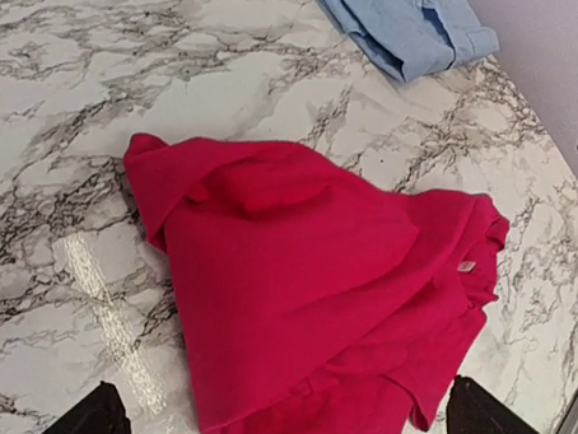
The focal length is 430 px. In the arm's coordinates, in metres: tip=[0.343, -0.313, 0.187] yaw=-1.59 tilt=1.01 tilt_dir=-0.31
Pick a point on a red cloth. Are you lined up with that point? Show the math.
Red cloth: pixel (331, 316)
Going straight down, the gripper lands at: (169, 404)
Offset right in the image ≈ 0.077 m
Offset up in the image ≈ 0.051 m
Image right, in the arm's axes = (cos(yaw), sin(yaw)) = (cos(-1.59), sin(-1.59)) = (-0.019, -1.000)
Image up, in the arm's axes = (-sin(yaw), cos(yaw)) = (1.000, -0.019)
Move = offset right × image right + offset up × image up = 0.077 × (-0.019, -1.000) + 0.051 × (1.000, -0.019) = (0.050, -0.078) m
Goal = tip + move = (0.343, -0.313) + (0.050, -0.078) = (0.393, -0.391) m
Distance to move = √(0.050² + (-0.078)²) = 0.093 m
Lined up (within 0.02 m)? 0.093 ≥ 0.02, so no
